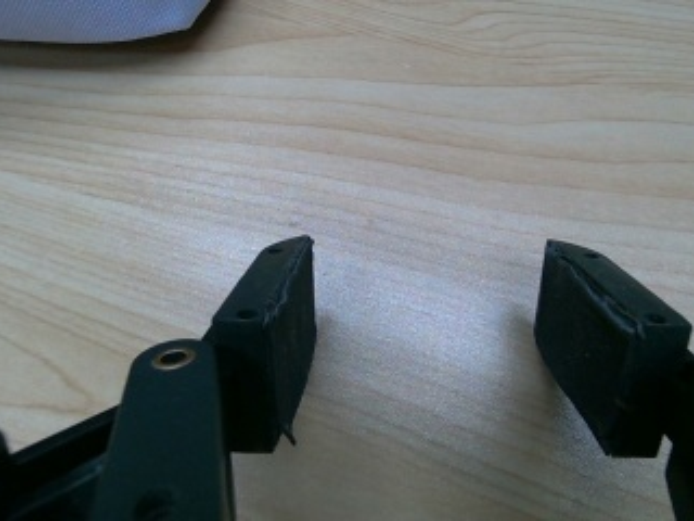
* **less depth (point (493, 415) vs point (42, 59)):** point (493, 415)
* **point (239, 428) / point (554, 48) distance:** 152 mm
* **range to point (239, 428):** 72 mm
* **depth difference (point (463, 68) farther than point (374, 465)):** 56 mm
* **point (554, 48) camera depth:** 152 mm
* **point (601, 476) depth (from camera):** 89 mm
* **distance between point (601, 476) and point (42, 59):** 199 mm
